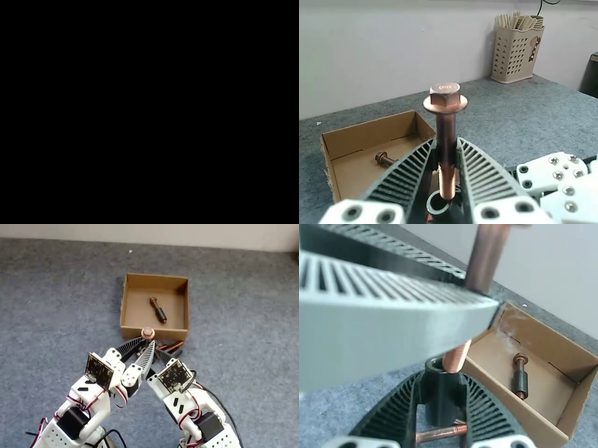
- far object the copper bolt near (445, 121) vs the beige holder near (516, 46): The beige holder.
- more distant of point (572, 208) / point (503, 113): Point (503, 113).
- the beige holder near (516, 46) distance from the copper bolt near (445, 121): 56.4 centimeters.
